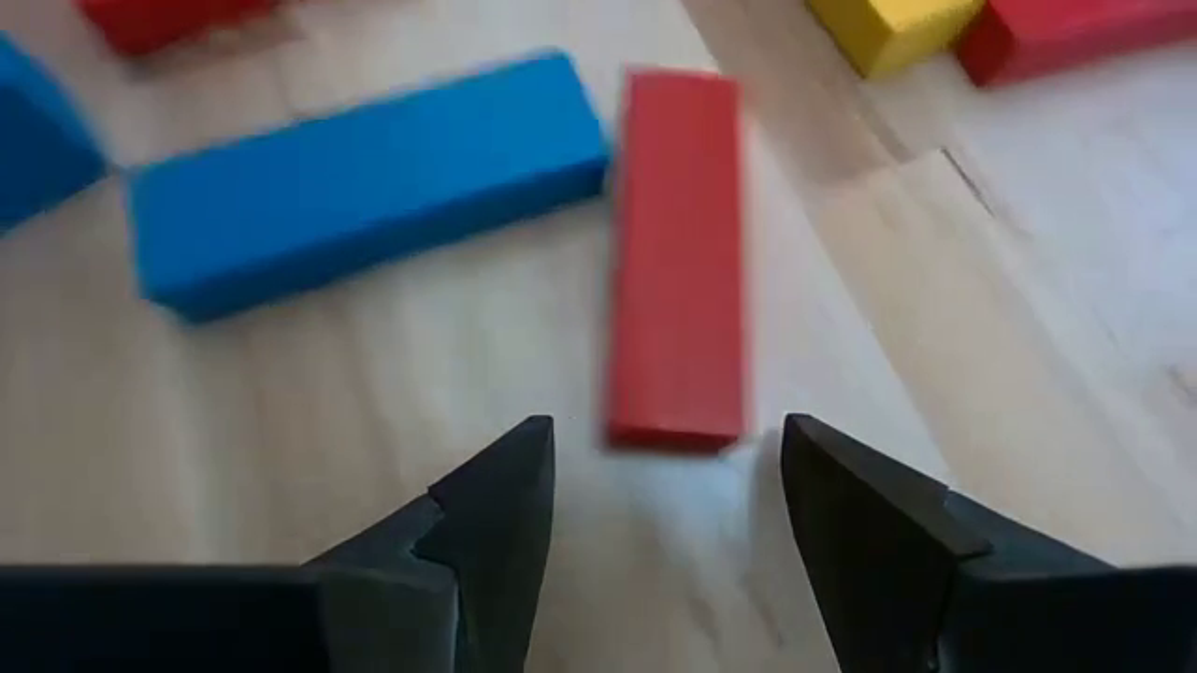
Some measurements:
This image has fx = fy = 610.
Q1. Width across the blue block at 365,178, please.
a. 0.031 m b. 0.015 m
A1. a.

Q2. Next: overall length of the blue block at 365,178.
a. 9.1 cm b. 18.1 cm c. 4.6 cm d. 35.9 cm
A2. a.

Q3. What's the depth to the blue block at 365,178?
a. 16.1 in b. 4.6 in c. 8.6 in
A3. b.

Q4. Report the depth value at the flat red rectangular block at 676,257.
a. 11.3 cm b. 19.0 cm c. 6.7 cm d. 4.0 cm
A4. a.

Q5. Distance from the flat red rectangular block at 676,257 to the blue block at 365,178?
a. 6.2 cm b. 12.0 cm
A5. a.

